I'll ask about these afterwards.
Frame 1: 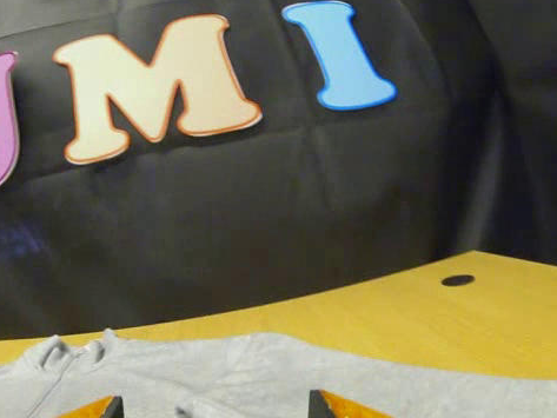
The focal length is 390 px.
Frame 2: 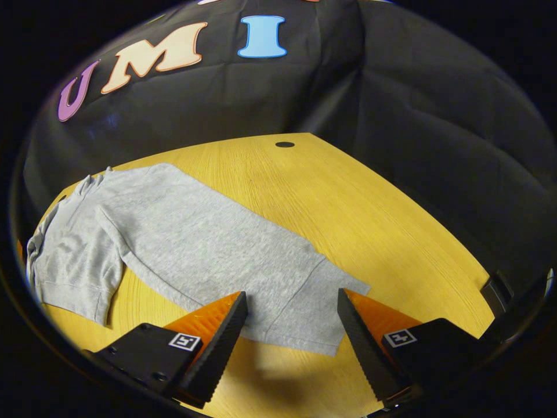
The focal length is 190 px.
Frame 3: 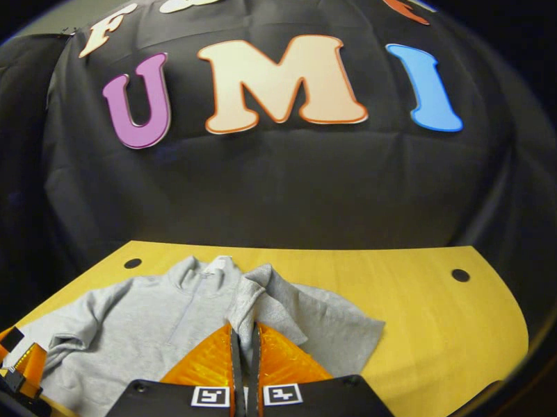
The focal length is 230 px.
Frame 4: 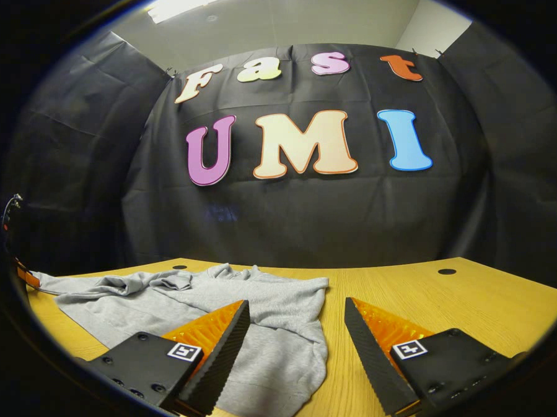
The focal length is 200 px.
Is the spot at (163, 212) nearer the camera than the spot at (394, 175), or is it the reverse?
the spot at (394, 175)

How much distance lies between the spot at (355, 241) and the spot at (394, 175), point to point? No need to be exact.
roughly 11 in

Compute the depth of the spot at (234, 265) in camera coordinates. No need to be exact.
roughly 28 in

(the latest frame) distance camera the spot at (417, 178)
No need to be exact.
roughly 22 in

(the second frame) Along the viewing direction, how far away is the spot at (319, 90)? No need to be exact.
roughly 22 in

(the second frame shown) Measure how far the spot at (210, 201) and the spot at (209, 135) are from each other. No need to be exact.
roughly 17 in

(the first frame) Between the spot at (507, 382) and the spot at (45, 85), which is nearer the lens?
the spot at (507, 382)

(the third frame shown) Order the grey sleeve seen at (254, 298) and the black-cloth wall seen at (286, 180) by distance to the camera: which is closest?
the grey sleeve

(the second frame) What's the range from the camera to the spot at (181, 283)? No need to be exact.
roughly 6 in

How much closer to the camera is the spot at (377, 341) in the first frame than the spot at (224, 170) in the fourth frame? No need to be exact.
12 in

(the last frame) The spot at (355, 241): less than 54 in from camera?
yes

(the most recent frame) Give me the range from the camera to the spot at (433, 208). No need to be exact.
roughly 21 in

